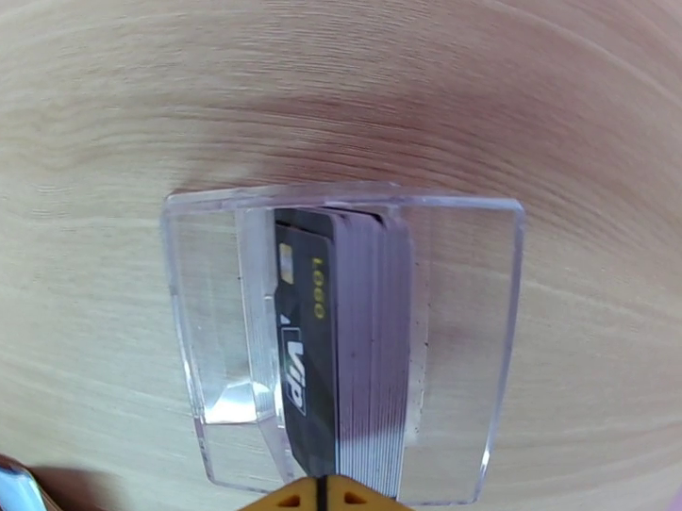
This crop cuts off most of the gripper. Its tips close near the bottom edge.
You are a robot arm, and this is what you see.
What is the fingertip distance to the black credit card at (306,309)?

~0.05 metres

